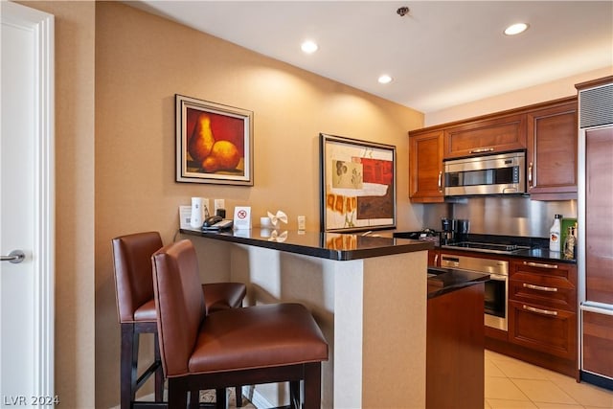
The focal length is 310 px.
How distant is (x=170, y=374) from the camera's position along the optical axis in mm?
995

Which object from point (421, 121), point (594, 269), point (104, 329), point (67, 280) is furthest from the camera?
point (421, 121)

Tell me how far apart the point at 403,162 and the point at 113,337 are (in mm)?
3353

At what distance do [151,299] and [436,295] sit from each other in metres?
1.46

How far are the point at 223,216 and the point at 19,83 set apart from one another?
1.28m

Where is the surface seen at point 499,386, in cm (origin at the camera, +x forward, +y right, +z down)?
(235, 145, 137)

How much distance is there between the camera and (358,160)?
3.29 meters

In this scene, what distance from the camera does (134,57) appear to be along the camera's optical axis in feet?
6.60

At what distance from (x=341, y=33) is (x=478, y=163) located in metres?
2.03

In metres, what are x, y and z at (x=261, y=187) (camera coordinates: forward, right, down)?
(2.61, -0.37, -0.14)

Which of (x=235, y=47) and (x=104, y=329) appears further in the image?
(x=235, y=47)

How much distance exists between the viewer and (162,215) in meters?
2.10

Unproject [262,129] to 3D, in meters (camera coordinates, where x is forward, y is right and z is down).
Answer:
(2.62, -0.37, -0.63)

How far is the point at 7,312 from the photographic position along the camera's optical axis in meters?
1.44

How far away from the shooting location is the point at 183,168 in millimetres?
2180

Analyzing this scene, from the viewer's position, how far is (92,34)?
1644mm

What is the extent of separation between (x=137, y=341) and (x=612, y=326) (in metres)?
3.07

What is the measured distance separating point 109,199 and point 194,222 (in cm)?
52

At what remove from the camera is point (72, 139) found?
1582 mm

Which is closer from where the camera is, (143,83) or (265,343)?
(265,343)

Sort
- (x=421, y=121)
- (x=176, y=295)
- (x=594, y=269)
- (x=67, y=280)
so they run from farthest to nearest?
(x=421, y=121) > (x=594, y=269) > (x=67, y=280) > (x=176, y=295)

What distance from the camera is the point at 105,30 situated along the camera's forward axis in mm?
1897
